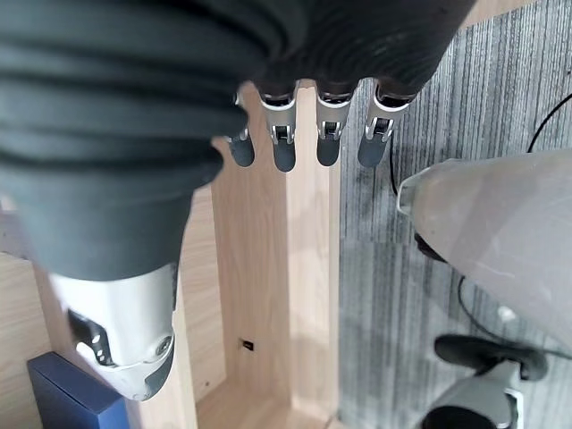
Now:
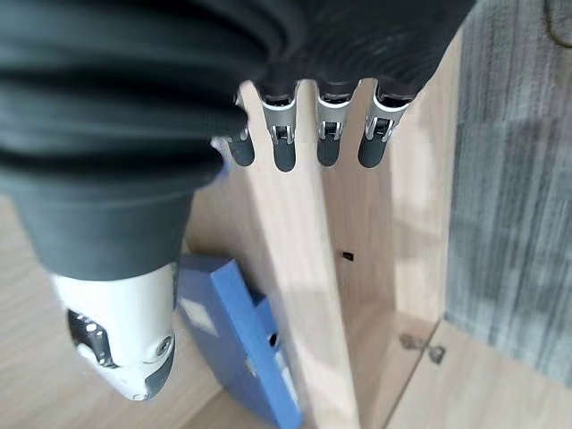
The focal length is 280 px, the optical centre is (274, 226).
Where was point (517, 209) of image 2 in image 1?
[386, 312]
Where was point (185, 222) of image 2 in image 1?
on the gripper
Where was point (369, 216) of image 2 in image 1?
[272, 308]
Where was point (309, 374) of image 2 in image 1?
out of view
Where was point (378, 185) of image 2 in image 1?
[280, 280]
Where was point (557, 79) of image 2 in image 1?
[403, 218]
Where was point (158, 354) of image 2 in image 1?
on the gripper
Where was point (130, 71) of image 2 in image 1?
on the gripper
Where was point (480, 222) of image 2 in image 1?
[361, 321]
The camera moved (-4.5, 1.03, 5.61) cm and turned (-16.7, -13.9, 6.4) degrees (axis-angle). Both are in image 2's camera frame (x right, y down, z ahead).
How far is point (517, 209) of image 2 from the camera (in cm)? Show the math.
Match in image 1: (386, 312)
Lens distortion: small
Corrected for the turn = (386, 312) rotated by (16.7, 13.9, -6.4) degrees = (474, 215)
Shift in x = 474 - 517 = -43 px
Pixels from centre = 474 - 274 = 200 px
Depth = (focal length · move right - pixels from centre · move ahead) / shift = (280 · (-4.5) - 200 · 5.61) / (-43) = (-1260 - 1122) / (-43) = -2382 / (-43) = 55.4 cm
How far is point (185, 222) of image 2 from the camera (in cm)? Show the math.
Match in image 1: it moves with the camera, so can't triangulate
Depth ≈ 6.7 cm
